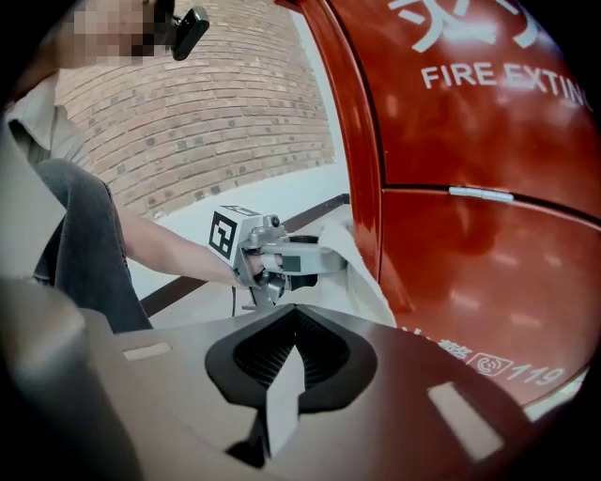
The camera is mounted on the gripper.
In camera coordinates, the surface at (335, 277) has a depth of 15.1cm.
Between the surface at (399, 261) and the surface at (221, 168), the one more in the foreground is the surface at (399, 261).
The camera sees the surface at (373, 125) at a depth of 7.0cm.
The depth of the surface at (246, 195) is 69.5cm.
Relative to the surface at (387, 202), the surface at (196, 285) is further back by 48.4cm.
